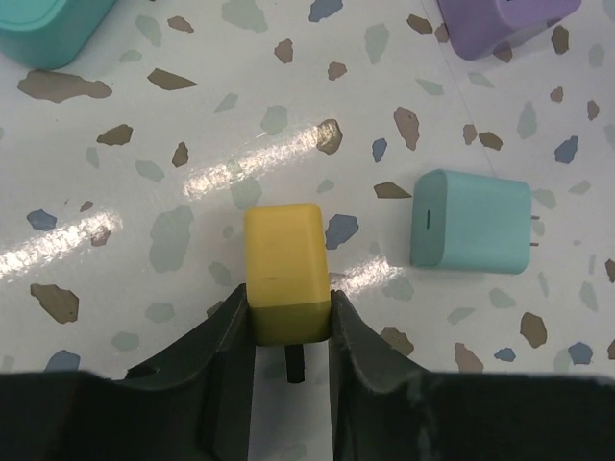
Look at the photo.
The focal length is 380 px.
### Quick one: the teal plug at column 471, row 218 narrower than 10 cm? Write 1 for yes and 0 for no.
1

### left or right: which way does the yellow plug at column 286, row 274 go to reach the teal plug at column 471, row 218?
Right

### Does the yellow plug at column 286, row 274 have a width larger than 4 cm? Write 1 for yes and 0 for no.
0

